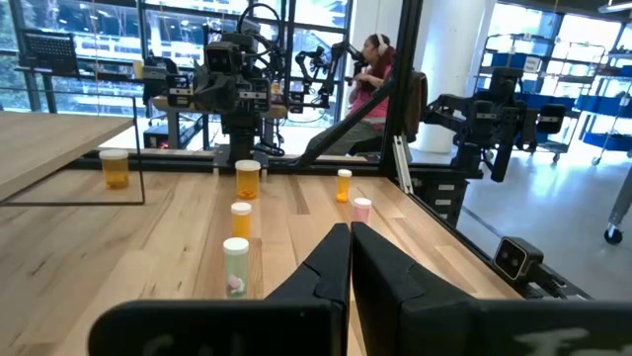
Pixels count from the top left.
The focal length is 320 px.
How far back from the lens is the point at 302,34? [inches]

169in

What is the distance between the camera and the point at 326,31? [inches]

169in

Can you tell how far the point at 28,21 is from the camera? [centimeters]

338cm

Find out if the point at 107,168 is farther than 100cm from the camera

no

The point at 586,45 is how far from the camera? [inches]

171in

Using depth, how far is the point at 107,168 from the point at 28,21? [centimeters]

424cm

